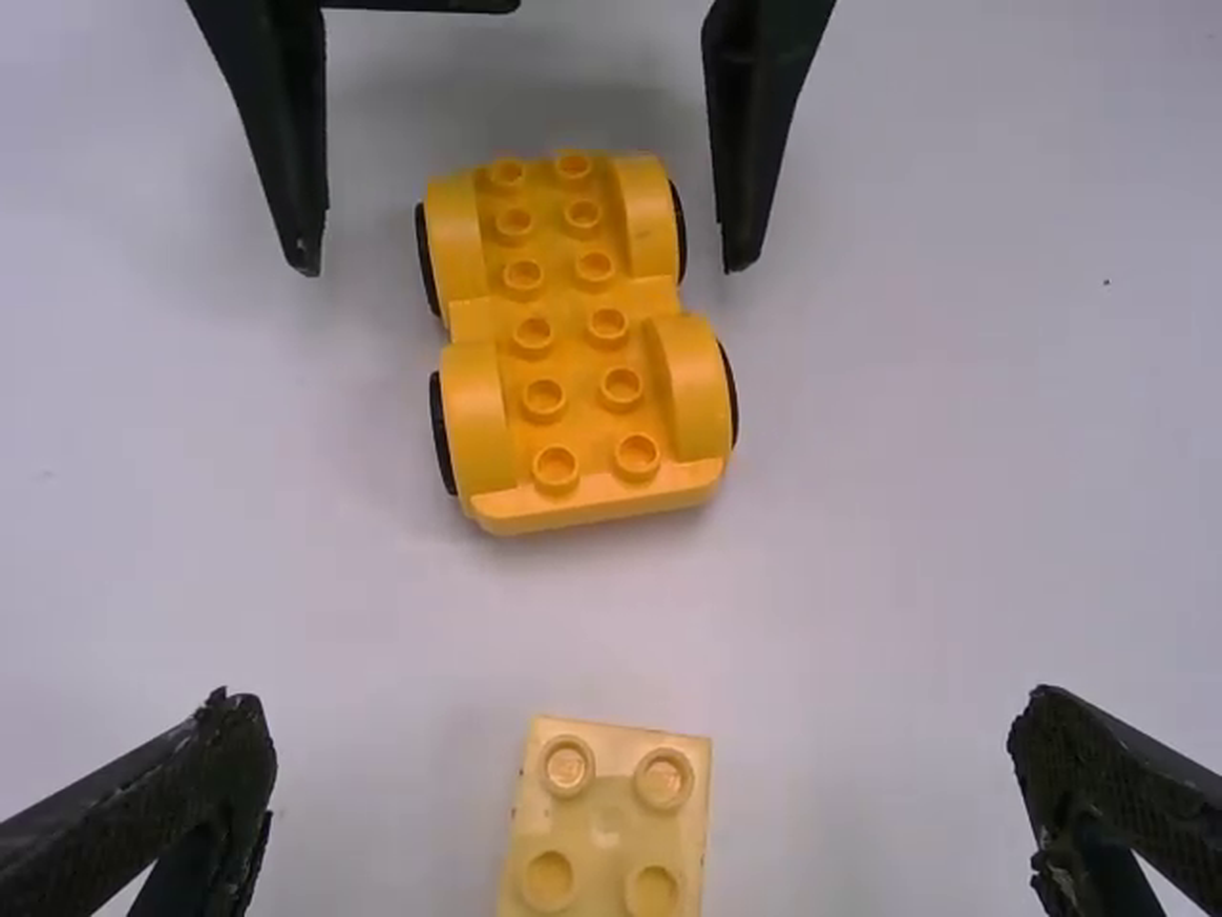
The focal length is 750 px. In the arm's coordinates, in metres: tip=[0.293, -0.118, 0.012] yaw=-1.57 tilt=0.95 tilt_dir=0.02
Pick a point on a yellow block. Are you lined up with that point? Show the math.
Yellow block: pixel (608, 835)
Where the gripper would land if lowered straight down: (634, 765)
Error right in the picture ≈ -0.005 m
Error up in the picture ≈ -0.011 m
Picture right, in the arm's axes = (cos(yaw), sin(yaw)) = (cos(-1.57), sin(-1.57)) = (0.001, -1.000)
Picture up, in the arm's axes = (-sin(yaw), cos(yaw)) = (1.000, 0.001)
Move = error right · picture right + error up · picture up = -0.005 · (0.001, -1.000) + (-0.011) · (1.000, 0.001) = (-0.011, 0.005) m
Target = tip + move = (0.293, -0.118) + (-0.011, 0.005) = (0.282, -0.113) m
Length of the move = √((-0.011)² + 0.005²) = 0.012 m
Lined up (within 0.02 m)? 0.012 < 0.02, so yes
